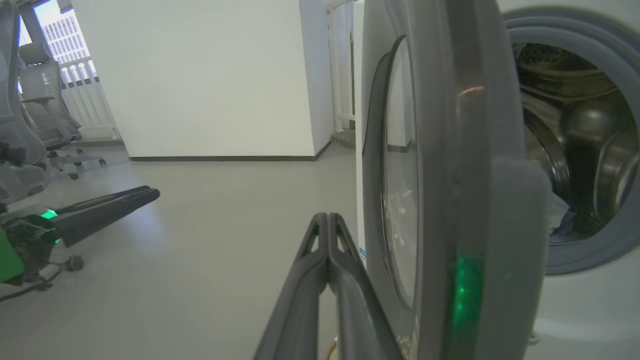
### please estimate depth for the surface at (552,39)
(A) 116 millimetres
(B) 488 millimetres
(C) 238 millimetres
(C)

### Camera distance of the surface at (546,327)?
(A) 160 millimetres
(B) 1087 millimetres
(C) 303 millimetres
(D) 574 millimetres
(C)

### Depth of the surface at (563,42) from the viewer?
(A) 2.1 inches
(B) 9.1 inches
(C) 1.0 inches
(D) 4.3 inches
(B)

